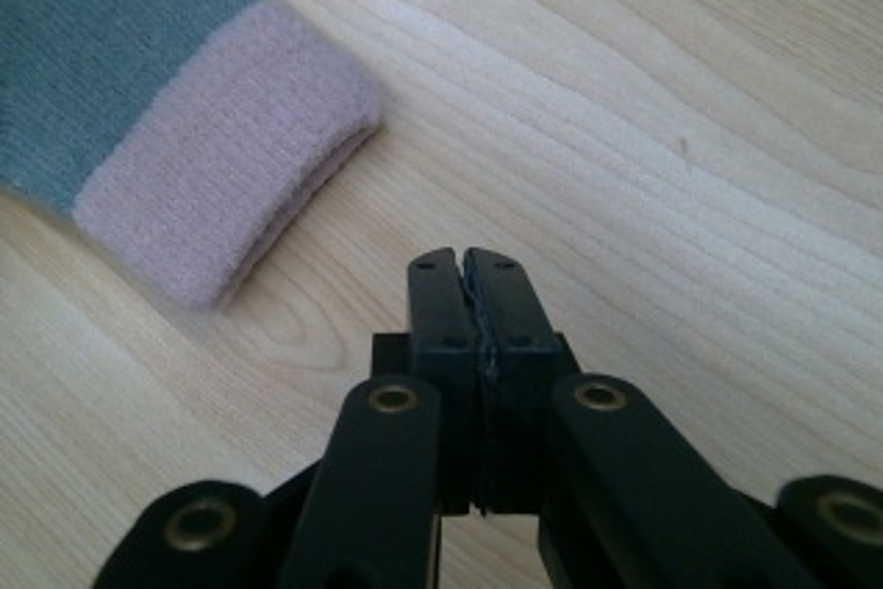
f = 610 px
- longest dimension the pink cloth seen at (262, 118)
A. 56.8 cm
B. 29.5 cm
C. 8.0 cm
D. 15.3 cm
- C
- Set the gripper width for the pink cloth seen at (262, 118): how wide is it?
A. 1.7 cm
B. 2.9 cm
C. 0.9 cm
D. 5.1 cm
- D
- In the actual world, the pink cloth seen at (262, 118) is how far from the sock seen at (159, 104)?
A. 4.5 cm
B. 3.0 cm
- B
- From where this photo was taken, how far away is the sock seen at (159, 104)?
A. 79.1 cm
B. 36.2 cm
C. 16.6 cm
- C
